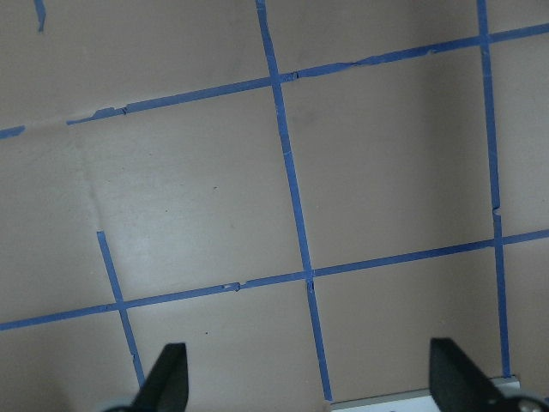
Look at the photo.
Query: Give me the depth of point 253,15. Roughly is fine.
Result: Roughly 445 mm.
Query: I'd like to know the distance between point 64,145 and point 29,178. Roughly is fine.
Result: Roughly 64 mm.
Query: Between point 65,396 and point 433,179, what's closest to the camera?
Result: Point 433,179.
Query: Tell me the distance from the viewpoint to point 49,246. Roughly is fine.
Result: Roughly 508 mm.
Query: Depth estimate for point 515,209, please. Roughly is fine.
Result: Roughly 489 mm.
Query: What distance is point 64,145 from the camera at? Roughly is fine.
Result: Roughly 480 mm.
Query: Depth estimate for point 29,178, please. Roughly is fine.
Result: Roughly 489 mm.
